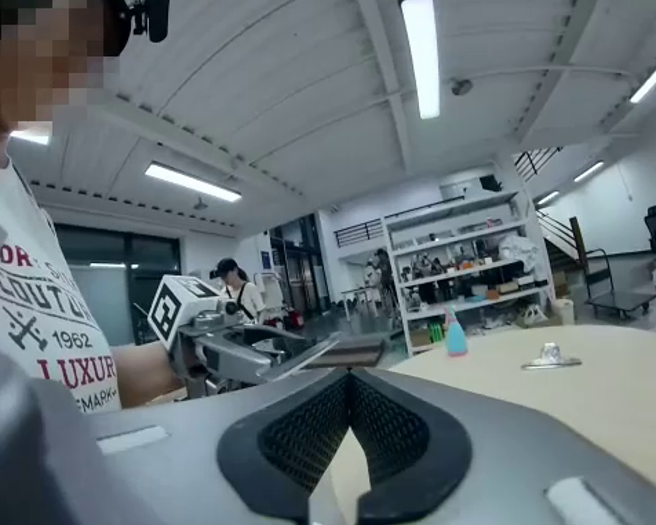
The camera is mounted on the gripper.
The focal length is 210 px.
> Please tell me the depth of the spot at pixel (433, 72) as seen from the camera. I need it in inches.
42.9 in
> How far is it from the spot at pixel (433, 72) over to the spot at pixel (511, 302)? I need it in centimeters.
298.5 cm
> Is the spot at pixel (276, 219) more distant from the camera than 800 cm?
no
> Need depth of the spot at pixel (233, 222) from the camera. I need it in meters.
4.209 m
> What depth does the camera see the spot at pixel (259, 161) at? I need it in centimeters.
249.2 cm
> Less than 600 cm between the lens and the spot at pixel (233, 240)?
yes
